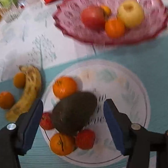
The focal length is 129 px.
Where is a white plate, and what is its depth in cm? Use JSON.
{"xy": [133, 89], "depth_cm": 21.5}
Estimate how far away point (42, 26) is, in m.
0.40
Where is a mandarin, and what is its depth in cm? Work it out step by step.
Pixel: (64, 87)
Endpoints: (53, 92), (75, 80)
Size in the image = √((75 − 53)² + (92 − 80)²) = 25 px
Physical size ≈ 4.4 cm
Distance from the camera = focal length × physical size / size in the image = 129 × 4.4 / 25 = 22.7 cm
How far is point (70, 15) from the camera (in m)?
0.32
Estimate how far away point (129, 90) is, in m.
0.22
